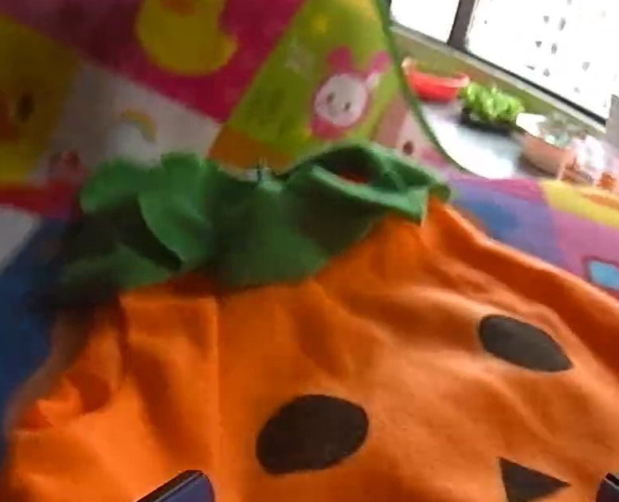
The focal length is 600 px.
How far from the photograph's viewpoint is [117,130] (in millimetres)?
639

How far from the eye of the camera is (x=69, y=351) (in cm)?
30.8

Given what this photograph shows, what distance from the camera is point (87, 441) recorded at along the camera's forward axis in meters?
0.21

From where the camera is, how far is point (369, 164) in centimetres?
41.1

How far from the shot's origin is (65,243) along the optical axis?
38.5 centimetres

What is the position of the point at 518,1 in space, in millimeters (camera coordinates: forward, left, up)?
(2651, -973, 1266)

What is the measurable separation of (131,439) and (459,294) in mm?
212

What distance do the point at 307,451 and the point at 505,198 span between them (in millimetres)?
361

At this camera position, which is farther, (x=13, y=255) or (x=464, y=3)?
(x=464, y=3)

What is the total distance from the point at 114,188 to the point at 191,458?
240 millimetres

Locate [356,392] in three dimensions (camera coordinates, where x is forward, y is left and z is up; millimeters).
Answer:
(280, -22, -68)

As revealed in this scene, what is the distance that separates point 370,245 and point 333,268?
0.03 metres

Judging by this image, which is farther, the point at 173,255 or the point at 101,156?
the point at 101,156

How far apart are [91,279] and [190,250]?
2.40 inches

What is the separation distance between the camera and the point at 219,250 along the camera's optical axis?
348mm

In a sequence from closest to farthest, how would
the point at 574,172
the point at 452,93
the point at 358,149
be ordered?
1. the point at 358,149
2. the point at 574,172
3. the point at 452,93

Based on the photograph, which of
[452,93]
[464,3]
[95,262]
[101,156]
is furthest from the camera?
[464,3]

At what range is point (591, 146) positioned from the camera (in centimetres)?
172.7

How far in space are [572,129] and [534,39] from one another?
0.67 m

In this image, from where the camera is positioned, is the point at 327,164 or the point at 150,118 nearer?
the point at 327,164

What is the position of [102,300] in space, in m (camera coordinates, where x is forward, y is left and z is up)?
(0.325, 0.118, -0.025)

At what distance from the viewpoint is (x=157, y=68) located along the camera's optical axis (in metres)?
0.63

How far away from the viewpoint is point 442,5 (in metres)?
3.07
